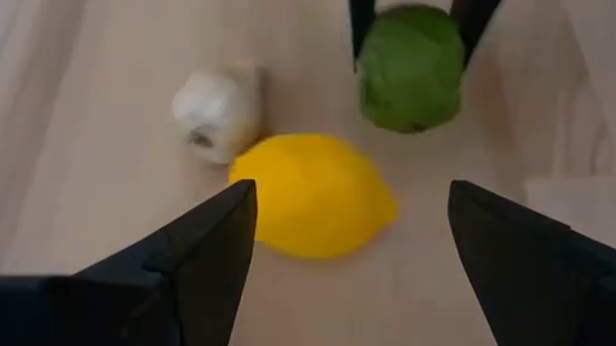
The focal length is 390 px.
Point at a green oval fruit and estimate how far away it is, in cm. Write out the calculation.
Position in the image: (410, 58)
Endpoints: (410, 6), (410, 132)
Apparent size = 132 − 6 = 126 px
Real size ≈ 4.8 cm
Distance from the camera = focal length × real size / apparent size = 390 × 4.8 / 126 = 14.9 cm
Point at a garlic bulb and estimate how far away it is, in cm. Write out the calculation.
Position in the image: (217, 101)
Endpoints: (216, 69), (216, 162)
Apparent size = 162 − 69 = 93 px
Real size ≈ 4.3 cm
Distance from the camera = focal length × real size / apparent size = 390 × 4.3 / 93 = 18.0 cm
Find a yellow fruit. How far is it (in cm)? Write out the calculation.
Position in the image: (327, 203)
Endpoints: (287, 135), (341, 254)
Apparent size = √((341 − 287)² + (254 − 135)²) = 131 px
Real size ≈ 5.2 cm
Distance from the camera = focal length × real size / apparent size = 390 × 5.2 / 131 = 15.5 cm
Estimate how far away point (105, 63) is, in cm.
23.3
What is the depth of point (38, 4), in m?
0.258
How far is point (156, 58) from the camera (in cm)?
23.2
